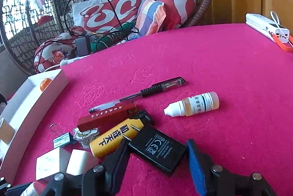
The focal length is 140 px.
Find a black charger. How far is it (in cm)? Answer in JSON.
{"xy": [158, 151], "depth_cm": 10.5}
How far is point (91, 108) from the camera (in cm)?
19.5
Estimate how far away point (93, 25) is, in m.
0.623
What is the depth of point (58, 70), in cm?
26.6
